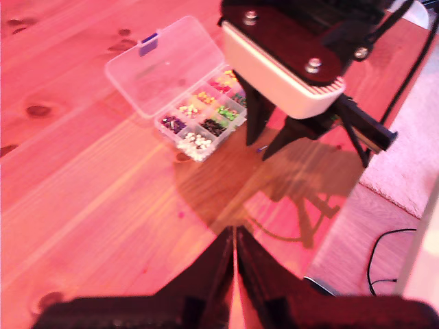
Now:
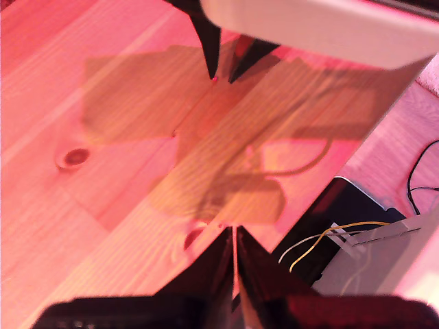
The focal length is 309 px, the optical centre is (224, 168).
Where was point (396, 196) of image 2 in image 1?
[360, 291]
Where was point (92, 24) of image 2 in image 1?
[74, 172]
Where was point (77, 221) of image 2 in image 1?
out of view
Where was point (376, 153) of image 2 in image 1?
[333, 248]
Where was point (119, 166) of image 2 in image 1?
hidden
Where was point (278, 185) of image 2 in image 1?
hidden
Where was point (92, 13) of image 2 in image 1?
[74, 163]
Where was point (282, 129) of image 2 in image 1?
hidden
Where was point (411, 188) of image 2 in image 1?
[372, 282]
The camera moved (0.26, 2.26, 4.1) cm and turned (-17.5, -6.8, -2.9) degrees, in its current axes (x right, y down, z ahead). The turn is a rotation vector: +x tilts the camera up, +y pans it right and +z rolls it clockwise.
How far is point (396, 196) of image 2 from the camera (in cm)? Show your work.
Match in image 1: (360, 291)
Lens distortion: small
Corrected for the turn = (360, 291) rotated by (17.5, 6.8, 2.9) degrees = (390, 202)
Parallax in x = 390 - 396 = -6 px, too small to triangulate
Estimated depth ≈ 102.0 cm
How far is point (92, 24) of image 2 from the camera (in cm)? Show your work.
Match in image 1: (74, 172)
Lens distortion: small
Corrected for the turn = (74, 172) rotated by (17.5, 6.8, 2.9) degrees = (114, 70)
Parallax in y = 70 - 24 = 46 px
Pixels from centre = 70 - 168 = -98 px
Depth = (focal length × move down - pixels from centre × move ahead) / parallax = (309 × 2.26 - (-98) × 4.1) / 46 = (698.34 - (-401.8)) / 46 = 1100.14 / 46 = 23.9 cm
